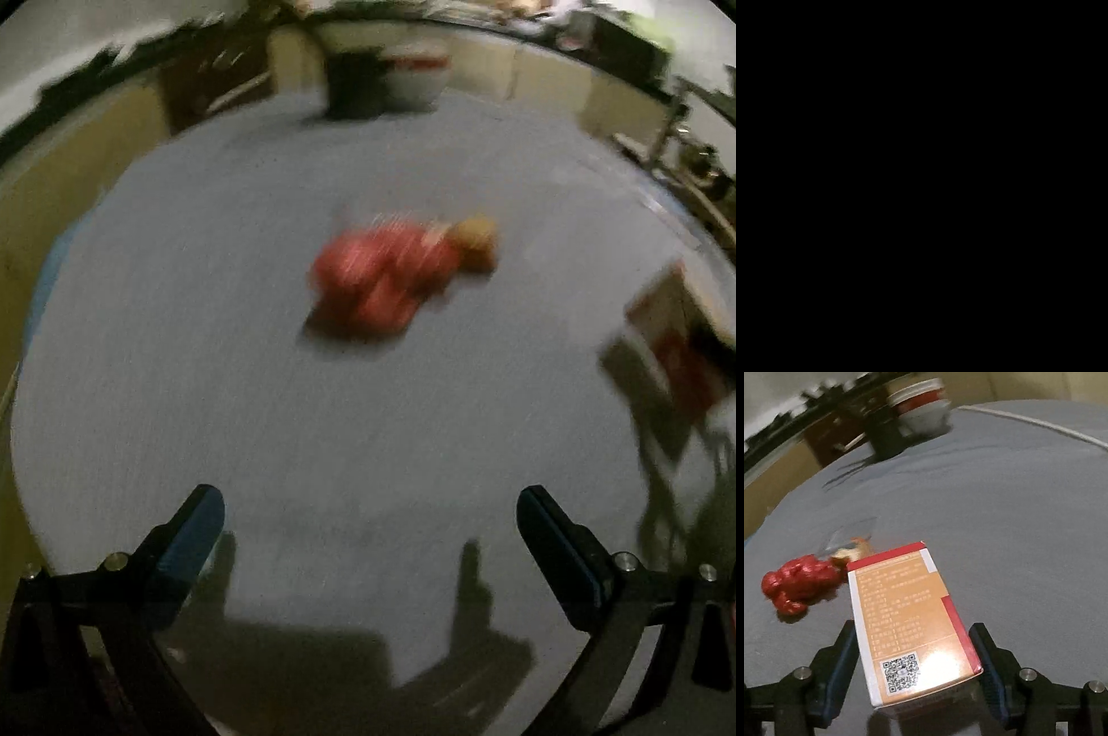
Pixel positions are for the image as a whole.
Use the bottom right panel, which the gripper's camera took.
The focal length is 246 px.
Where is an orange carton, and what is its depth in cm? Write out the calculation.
Pixel: (911, 623)
Edges: (857, 639), (955, 608)
Size in pixels = √((955 − 857)² + (639 − 608)²) = 103 px
True size ≈ 4.5 cm
Distance from the camera = focal length × true size / size in pixels = 246 × 4.5 / 103 = 10.7 cm
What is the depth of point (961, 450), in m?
0.35
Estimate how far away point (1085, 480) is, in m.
0.20
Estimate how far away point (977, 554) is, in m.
0.20
